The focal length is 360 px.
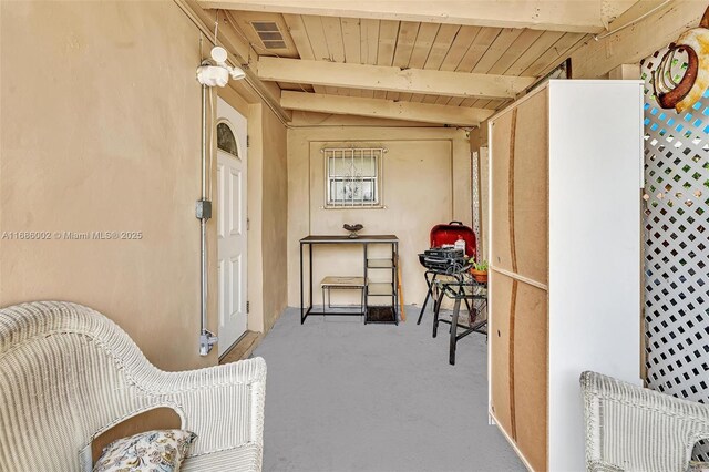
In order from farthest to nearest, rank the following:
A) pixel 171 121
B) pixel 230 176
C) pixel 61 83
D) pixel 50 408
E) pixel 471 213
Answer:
pixel 471 213
pixel 230 176
pixel 171 121
pixel 61 83
pixel 50 408

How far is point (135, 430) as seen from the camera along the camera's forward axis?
61.2 inches

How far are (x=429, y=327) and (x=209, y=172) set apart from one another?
2.82 m

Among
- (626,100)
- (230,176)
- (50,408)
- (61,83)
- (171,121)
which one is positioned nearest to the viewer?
(50,408)

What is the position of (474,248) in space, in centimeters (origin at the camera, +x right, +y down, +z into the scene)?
(144, 15, 434)

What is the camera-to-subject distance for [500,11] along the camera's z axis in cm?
198

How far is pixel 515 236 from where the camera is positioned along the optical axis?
1770 mm

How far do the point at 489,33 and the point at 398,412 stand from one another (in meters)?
2.55

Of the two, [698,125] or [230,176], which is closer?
[698,125]

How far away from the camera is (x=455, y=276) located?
3.42m

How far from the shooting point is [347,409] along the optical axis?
2287mm

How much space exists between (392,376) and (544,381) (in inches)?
56.8

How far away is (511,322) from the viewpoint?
5.97 feet

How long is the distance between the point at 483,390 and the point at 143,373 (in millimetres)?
2163

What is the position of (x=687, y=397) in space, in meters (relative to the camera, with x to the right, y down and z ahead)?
(1.33, 0.64, 1.45)

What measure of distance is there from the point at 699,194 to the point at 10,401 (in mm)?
2305

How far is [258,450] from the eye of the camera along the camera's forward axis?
1229mm

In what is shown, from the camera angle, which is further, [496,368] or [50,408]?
[496,368]

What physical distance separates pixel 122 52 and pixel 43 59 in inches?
16.2

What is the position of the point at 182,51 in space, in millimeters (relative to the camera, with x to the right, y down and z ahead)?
(-945, -1011, 1981)

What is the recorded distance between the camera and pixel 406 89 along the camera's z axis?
3.24 meters

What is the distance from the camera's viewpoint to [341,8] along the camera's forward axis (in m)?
1.98

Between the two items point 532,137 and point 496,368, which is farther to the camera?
point 496,368
